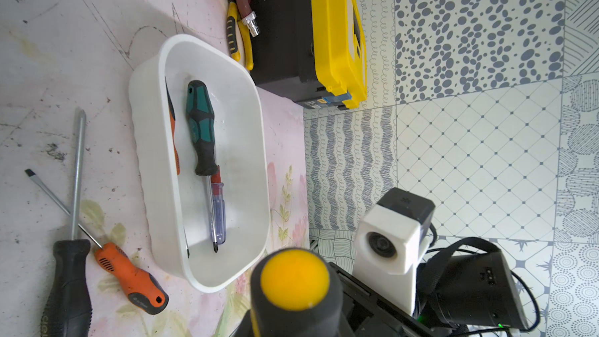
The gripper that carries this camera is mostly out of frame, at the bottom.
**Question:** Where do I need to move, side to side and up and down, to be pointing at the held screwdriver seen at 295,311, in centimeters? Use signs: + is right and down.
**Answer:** [0.1, -3.8]

